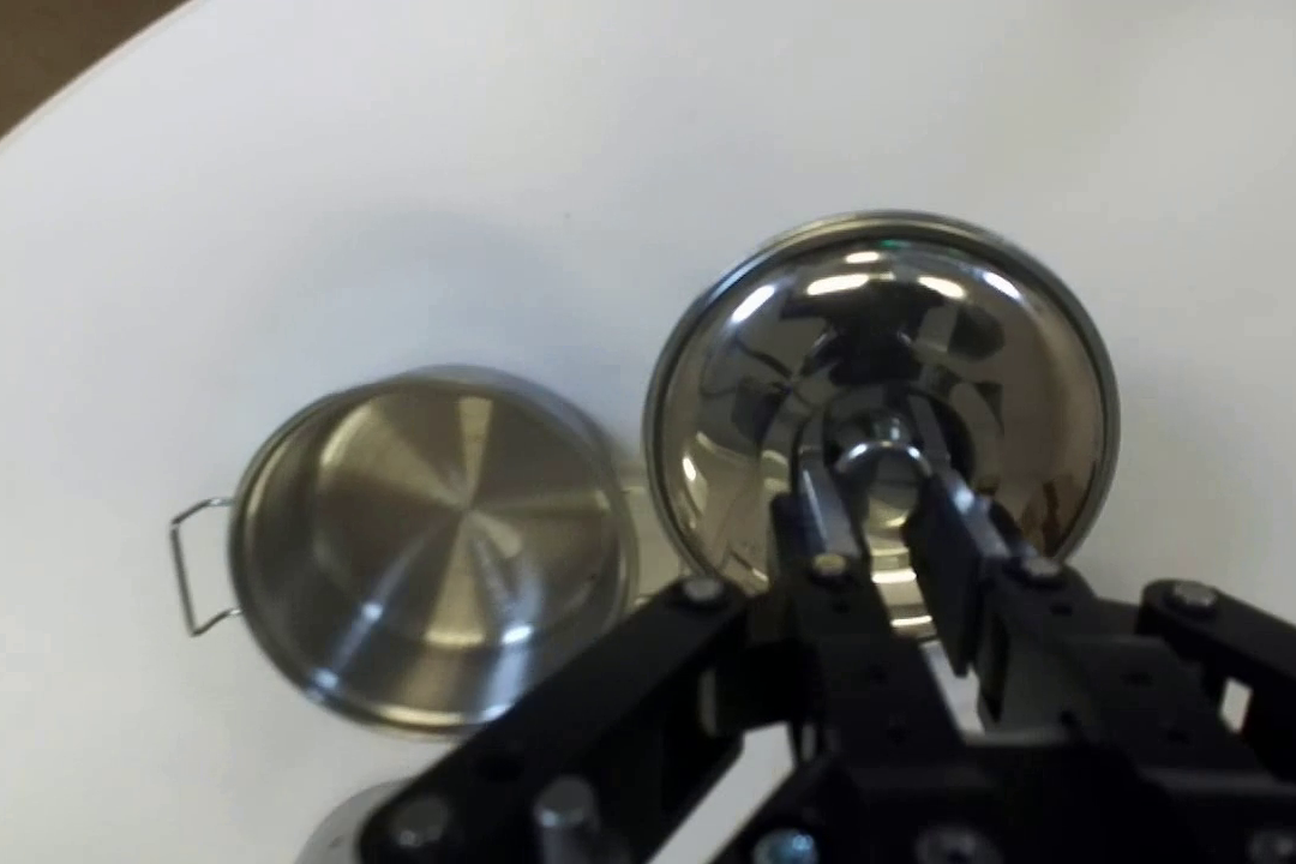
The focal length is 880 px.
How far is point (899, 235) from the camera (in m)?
0.174
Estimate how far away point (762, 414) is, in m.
0.186
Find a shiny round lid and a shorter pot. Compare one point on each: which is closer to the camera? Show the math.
Shiny round lid: pixel (885, 298), depth ≈ 17.8 cm
Shorter pot: pixel (431, 541), depth ≈ 24.9 cm
Comparison: 17.8 < 24.9
Closer to the camera: shiny round lid
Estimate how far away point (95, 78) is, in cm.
22.3
